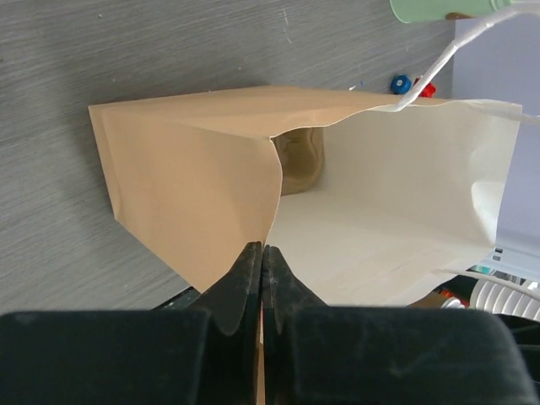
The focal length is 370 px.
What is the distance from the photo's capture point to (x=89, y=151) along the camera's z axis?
33.6 cm

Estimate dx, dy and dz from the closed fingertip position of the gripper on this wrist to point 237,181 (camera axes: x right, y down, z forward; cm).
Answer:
(-1.1, -2.8, 1.7)

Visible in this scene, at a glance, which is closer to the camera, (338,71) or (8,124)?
(8,124)

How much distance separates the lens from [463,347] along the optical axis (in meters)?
0.03

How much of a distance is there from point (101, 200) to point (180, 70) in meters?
0.15

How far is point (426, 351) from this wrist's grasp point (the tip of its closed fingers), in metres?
0.12

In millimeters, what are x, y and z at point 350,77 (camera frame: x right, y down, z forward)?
(114, -177, 517)

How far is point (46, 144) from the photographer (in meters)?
0.31

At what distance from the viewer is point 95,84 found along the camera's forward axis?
1.062 feet

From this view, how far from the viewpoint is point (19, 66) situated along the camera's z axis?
0.29m

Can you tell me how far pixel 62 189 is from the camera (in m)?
0.33

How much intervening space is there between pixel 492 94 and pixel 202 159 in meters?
0.70

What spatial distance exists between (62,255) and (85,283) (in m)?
0.04

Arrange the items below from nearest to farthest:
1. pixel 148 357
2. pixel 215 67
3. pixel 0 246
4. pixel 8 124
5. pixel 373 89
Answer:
pixel 148 357 → pixel 8 124 → pixel 0 246 → pixel 215 67 → pixel 373 89

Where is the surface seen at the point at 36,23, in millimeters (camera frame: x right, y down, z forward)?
(-185, -142, 285)

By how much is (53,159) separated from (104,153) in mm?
44

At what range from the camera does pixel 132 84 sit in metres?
0.34

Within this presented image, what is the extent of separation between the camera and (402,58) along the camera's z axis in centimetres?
57.6

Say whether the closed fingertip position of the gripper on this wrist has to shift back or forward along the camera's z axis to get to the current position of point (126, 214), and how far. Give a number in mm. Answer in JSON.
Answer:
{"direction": "forward", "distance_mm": 167}

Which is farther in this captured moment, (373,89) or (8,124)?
(373,89)

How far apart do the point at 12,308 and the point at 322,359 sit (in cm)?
39.9

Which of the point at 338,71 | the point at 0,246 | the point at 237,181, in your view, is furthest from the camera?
the point at 338,71

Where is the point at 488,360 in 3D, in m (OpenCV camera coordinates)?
(0.019, 0.014, 0.031)

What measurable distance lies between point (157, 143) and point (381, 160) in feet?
0.66

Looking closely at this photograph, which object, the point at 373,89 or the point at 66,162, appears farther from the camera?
the point at 373,89

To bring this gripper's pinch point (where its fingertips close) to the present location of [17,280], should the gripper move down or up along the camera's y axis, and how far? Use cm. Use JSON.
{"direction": "down", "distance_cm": 5.3}

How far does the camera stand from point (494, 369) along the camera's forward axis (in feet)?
0.10
